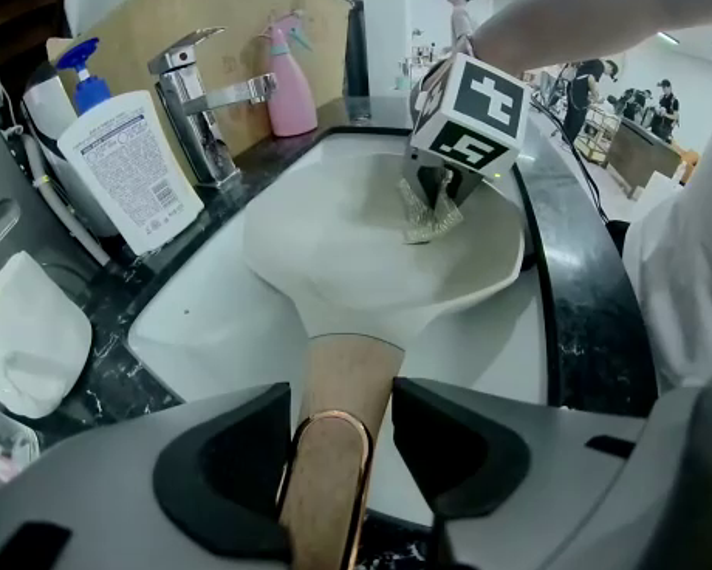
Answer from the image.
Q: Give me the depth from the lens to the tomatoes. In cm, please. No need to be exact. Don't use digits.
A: not in view
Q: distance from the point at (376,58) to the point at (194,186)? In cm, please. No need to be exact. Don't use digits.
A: one hundred fifty-one centimetres
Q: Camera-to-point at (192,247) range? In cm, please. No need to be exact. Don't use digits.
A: twenty centimetres
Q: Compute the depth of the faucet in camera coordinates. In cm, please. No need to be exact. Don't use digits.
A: sixteen centimetres
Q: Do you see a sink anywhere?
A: yes
